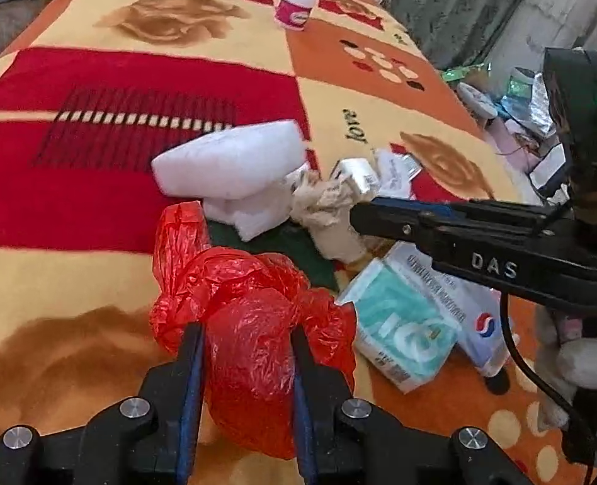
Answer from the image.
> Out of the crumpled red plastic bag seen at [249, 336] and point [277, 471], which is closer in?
crumpled red plastic bag seen at [249, 336]
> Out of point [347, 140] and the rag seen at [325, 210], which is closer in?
rag seen at [325, 210]
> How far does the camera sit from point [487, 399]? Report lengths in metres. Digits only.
0.252
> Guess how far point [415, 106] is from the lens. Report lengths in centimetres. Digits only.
50.5
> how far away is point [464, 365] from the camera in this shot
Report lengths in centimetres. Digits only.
26.2
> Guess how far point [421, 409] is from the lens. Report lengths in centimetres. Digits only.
22.6
